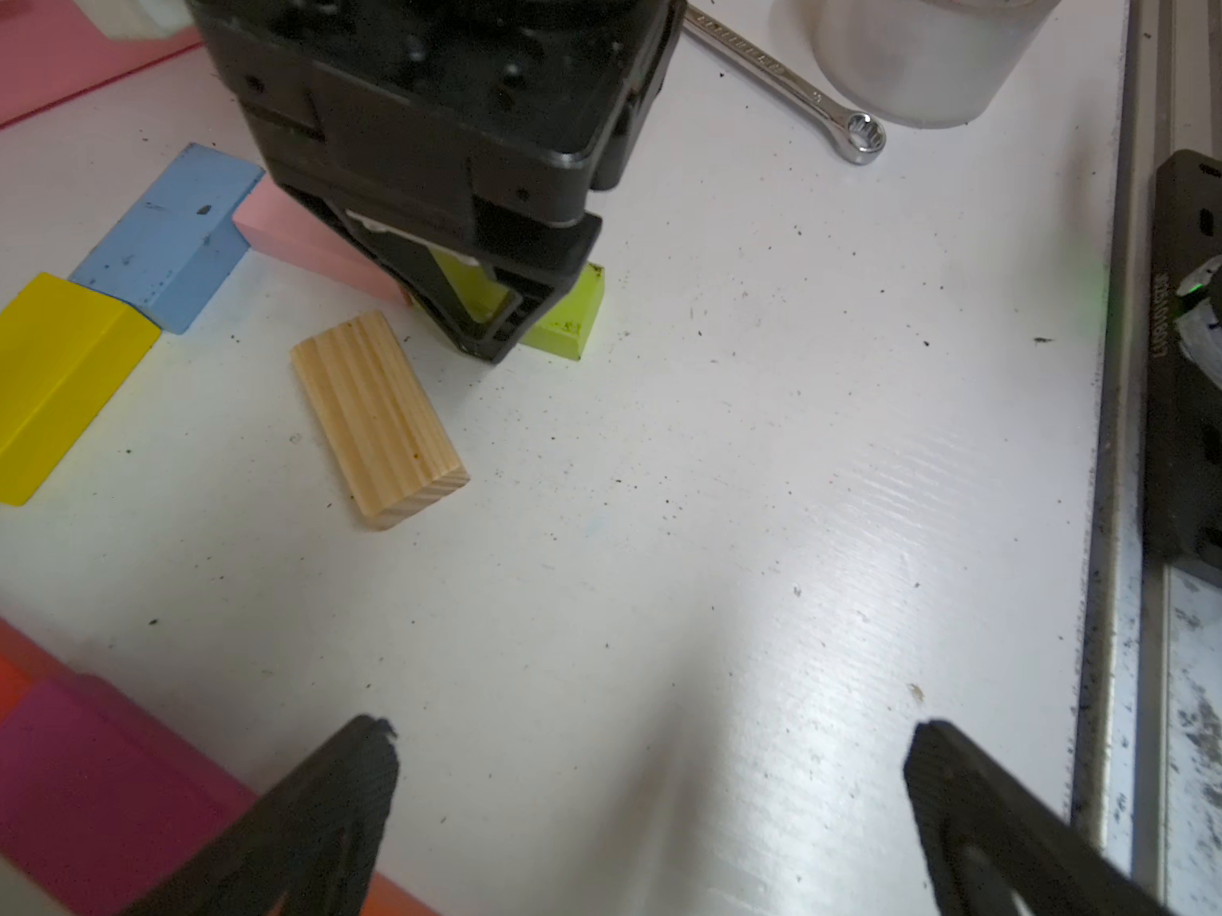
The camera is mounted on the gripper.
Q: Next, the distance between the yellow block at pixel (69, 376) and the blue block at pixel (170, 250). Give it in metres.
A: around 0.045 m
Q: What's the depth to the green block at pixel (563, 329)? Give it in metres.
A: around 0.176 m
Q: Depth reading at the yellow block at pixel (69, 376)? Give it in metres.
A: around 0.152 m
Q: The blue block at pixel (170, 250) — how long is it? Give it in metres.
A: around 0.058 m
